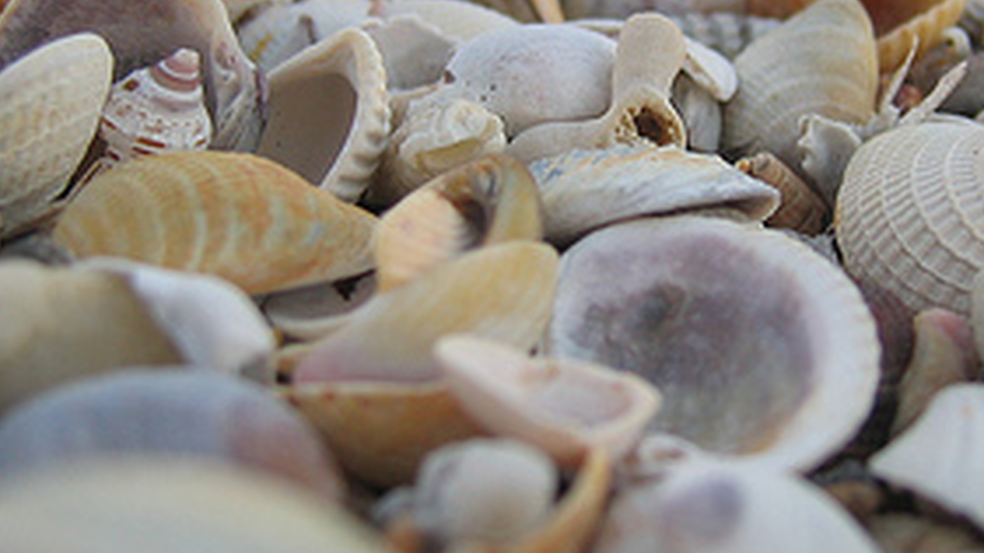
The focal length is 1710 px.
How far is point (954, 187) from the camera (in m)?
0.138
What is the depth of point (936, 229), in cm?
13.6
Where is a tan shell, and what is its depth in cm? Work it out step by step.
Pixel: (218, 222)
Edges: (68, 204), (369, 239)
Apparent size = √((369 - 68)² + (239 - 204)²) = 303 px
Actual size ≈ 2.2 cm
Distance from the camera = focal length × actual size / apparent size = 1710 × 2.2 / 303 = 12.4 cm
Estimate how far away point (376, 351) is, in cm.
11.5
